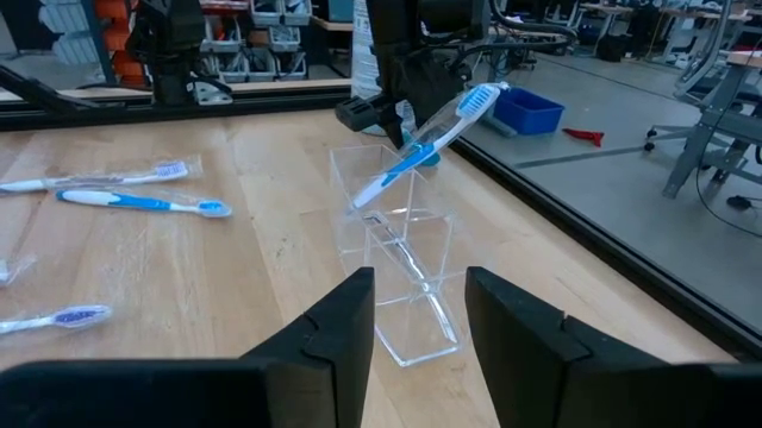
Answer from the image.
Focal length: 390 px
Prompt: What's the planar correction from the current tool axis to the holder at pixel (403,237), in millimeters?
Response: Right 9 millimeters, down 96 millimeters

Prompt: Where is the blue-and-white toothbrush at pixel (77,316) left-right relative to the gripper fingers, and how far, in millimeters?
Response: Left 217 millimeters

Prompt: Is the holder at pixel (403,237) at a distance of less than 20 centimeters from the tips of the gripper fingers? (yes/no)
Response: No

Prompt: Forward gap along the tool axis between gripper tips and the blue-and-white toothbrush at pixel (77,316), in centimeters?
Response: About 12.1 centimeters

